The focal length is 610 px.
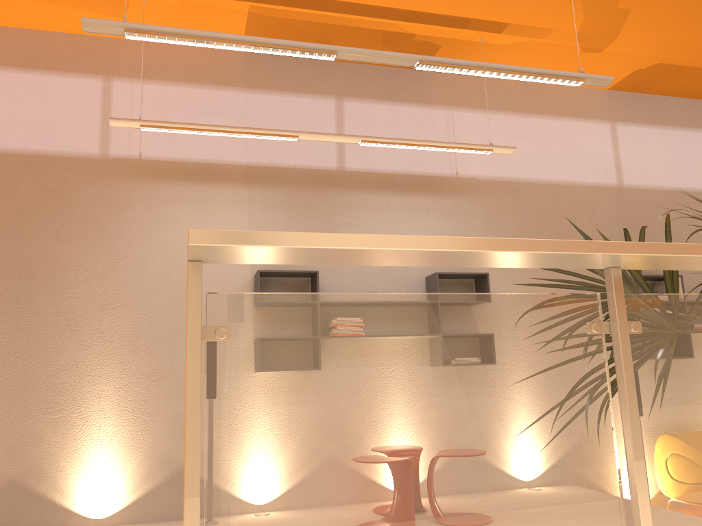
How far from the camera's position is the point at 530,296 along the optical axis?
145cm

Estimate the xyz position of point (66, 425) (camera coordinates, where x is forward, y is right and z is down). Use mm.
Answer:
(4429, -2070, 1186)

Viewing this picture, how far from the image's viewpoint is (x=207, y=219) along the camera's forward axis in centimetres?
499

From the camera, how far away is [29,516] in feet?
14.0

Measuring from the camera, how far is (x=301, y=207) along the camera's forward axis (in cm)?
522

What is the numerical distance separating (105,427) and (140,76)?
284 centimetres

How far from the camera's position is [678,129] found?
6491 mm

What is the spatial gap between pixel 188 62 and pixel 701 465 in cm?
487

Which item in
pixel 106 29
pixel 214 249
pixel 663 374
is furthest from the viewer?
pixel 106 29

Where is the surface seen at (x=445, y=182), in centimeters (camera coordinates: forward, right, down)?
(563, 87, -75)

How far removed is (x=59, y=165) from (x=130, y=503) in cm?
263

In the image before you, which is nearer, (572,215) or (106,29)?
(106,29)

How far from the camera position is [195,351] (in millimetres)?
1192

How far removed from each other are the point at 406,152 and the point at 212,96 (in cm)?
178

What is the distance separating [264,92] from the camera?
5.33 metres

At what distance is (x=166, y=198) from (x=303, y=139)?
48.3 inches

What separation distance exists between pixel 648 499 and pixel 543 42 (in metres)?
4.83

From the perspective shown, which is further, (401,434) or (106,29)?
(106,29)

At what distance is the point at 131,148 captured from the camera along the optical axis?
494 cm

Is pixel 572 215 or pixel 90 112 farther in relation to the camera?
pixel 572 215

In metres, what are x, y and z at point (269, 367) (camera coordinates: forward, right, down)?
(1.26, -0.17, 0.22)

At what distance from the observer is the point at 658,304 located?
1.55 meters

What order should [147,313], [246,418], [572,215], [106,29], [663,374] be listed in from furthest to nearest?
[572,215] → [147,313] → [106,29] → [663,374] → [246,418]
